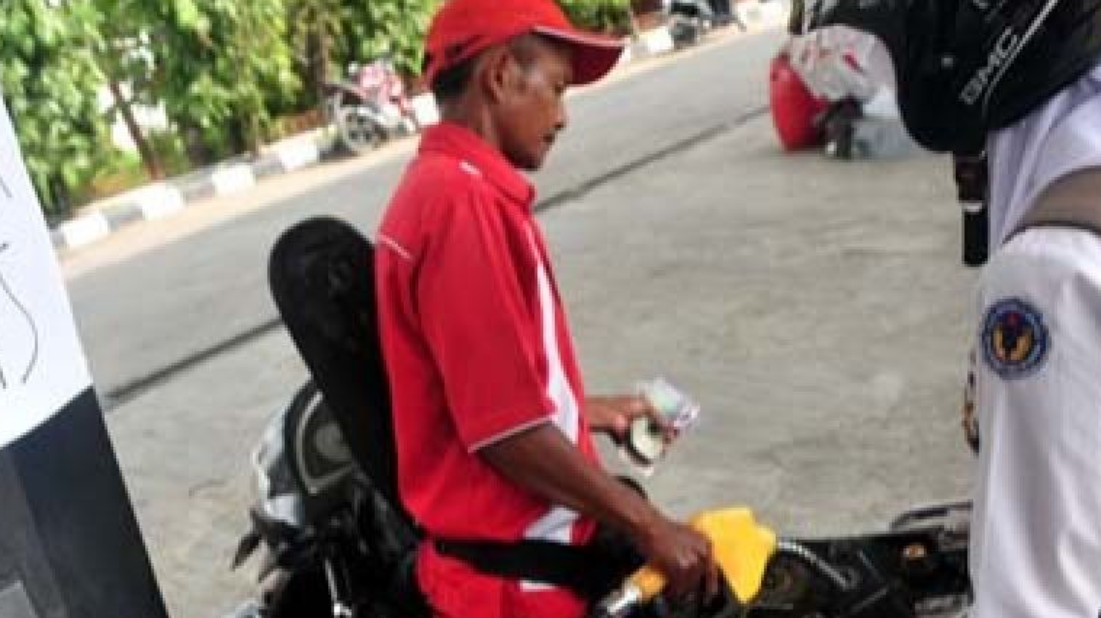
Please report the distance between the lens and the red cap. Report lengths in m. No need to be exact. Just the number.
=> 2.6
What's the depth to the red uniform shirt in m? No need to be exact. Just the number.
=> 2.5
